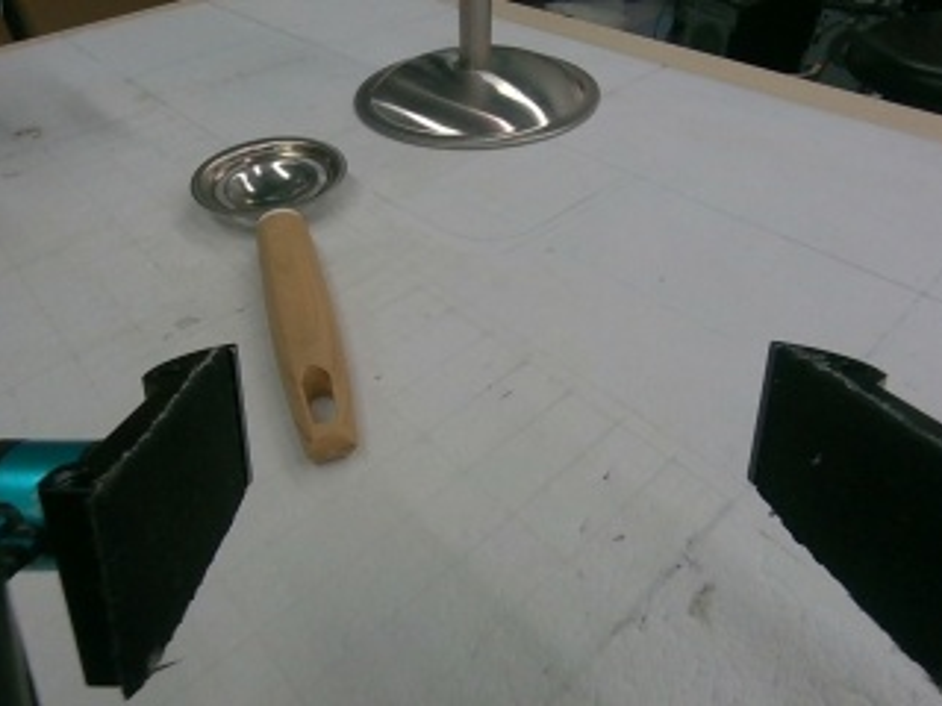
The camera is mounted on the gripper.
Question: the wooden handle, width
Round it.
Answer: About 2 cm

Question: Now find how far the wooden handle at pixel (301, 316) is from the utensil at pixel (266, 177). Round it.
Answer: About 12 cm

